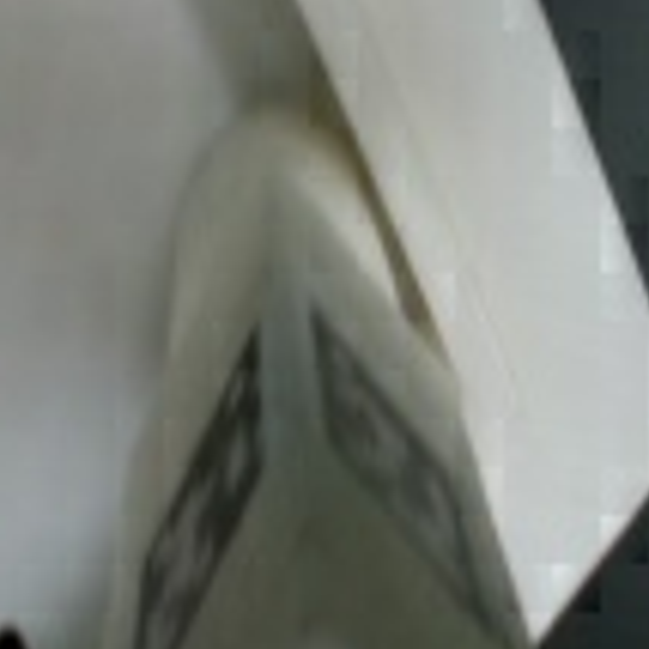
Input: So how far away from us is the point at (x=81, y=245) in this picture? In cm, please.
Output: 15.5
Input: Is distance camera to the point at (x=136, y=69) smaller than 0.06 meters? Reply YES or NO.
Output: NO
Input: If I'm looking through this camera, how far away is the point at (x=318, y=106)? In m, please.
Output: 0.154
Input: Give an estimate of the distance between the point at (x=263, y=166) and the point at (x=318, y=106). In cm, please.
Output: 2.4
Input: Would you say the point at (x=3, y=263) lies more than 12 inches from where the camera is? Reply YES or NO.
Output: NO
